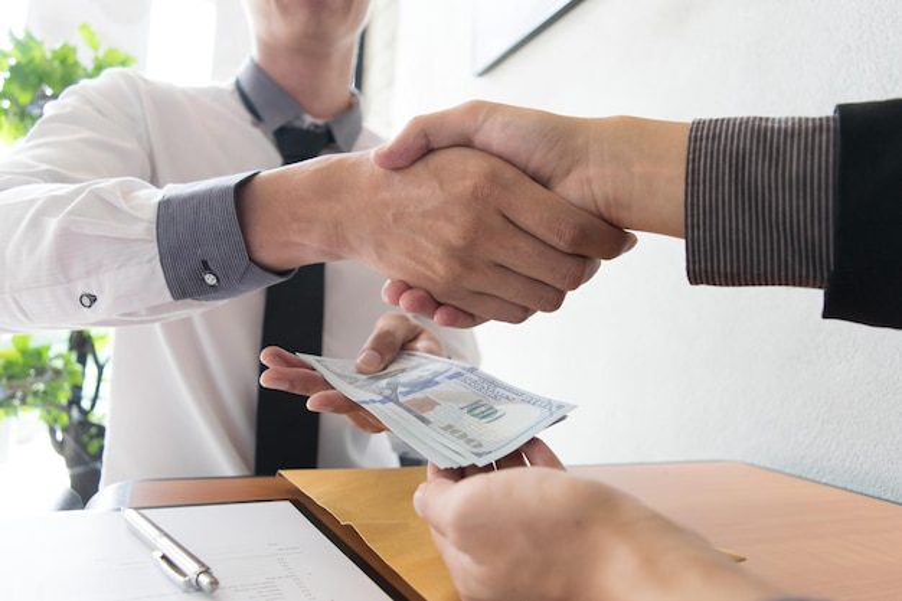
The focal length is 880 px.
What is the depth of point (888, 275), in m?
0.543
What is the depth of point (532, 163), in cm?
68.2
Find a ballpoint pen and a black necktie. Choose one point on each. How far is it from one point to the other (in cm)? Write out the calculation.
Ballpoint pen: at (172, 554), depth ≈ 50.0 cm
Black necktie: at (294, 336), depth ≈ 95.2 cm
Gap across the image ≈ 10.5 cm
Depth gap = 95.2 − 50.0 = 45.2 cm
Straight-line distance = √(gap across the image² + depth gap²) = √(10.5² + 45.2²) = 46.4 cm
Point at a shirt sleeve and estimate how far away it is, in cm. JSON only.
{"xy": [760, 201], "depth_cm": 57.2}
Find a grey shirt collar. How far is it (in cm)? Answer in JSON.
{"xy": [290, 110], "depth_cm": 104.5}
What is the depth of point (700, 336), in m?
0.929
